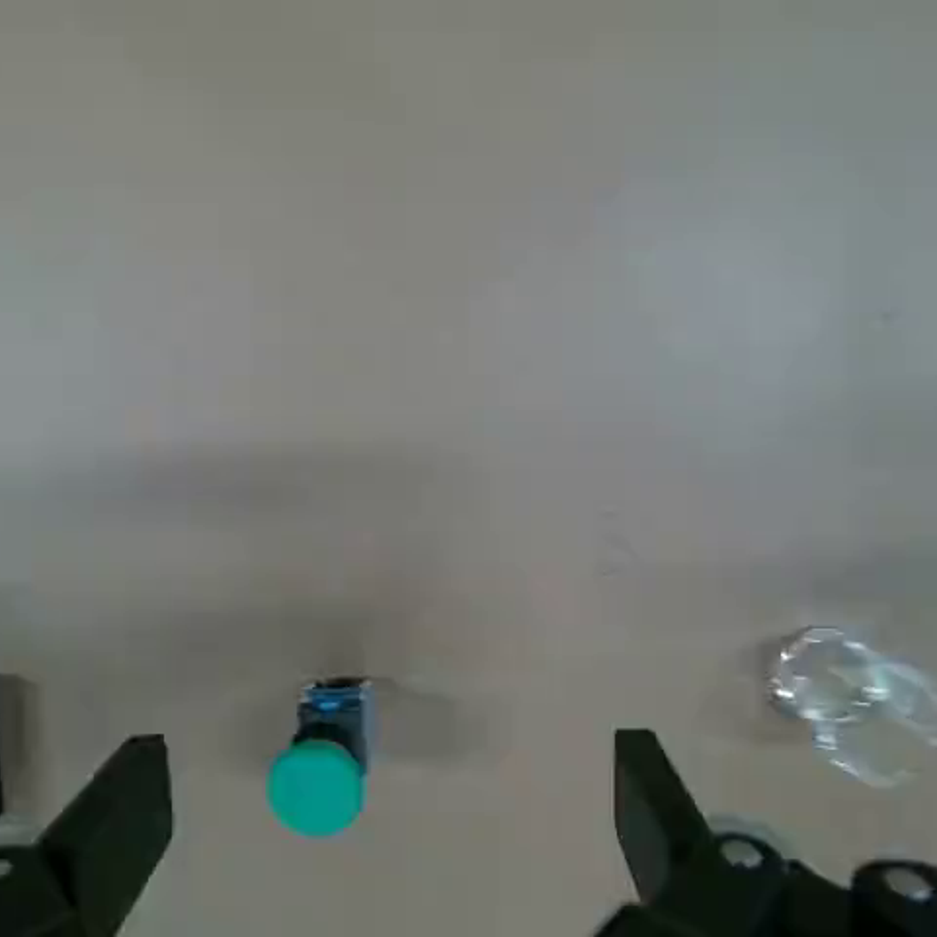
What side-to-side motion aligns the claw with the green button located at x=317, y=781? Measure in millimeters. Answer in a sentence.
That's 40 millimeters left.
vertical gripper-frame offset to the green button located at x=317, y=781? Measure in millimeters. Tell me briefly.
Just 84 millimeters down.
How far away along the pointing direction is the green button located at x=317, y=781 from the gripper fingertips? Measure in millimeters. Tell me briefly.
Looks like 133 millimeters.
